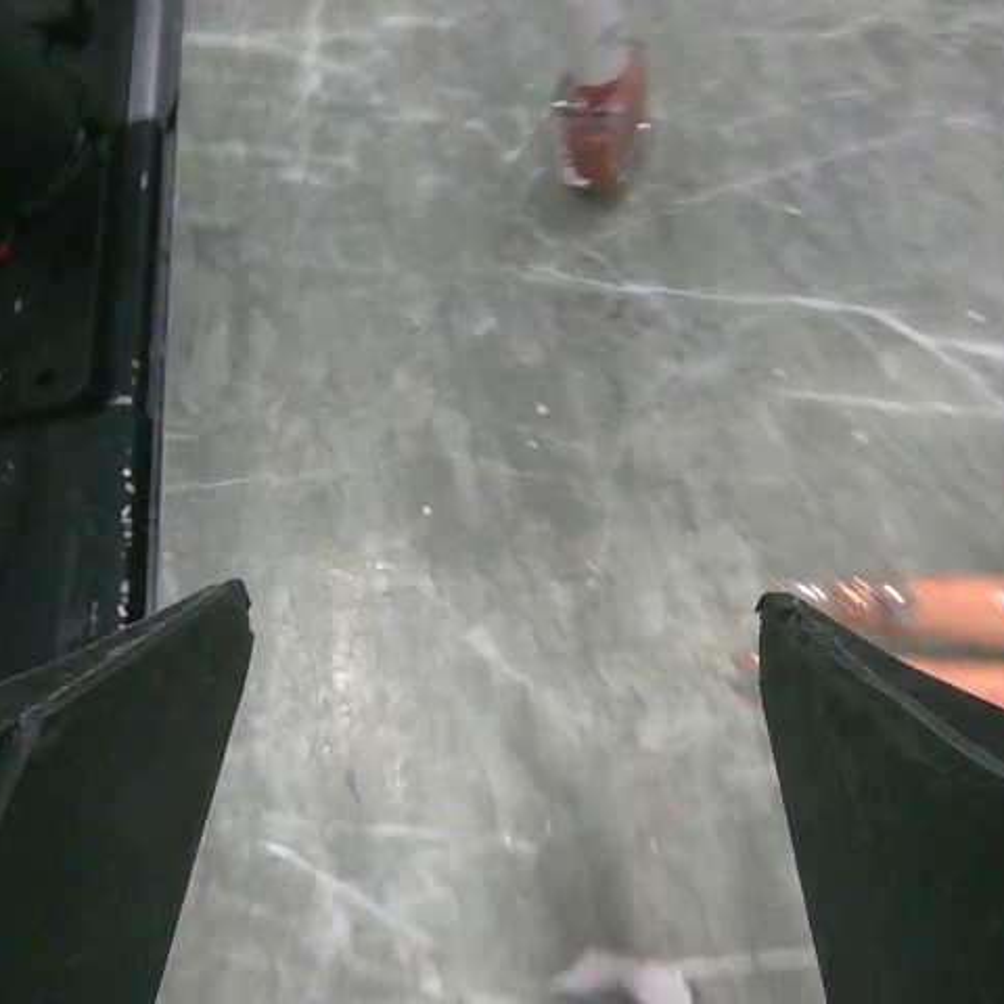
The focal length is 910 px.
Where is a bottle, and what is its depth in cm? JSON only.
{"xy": [599, 99], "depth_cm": 26.0}
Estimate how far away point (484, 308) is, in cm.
28.1
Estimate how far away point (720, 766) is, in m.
0.225
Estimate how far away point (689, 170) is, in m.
0.288
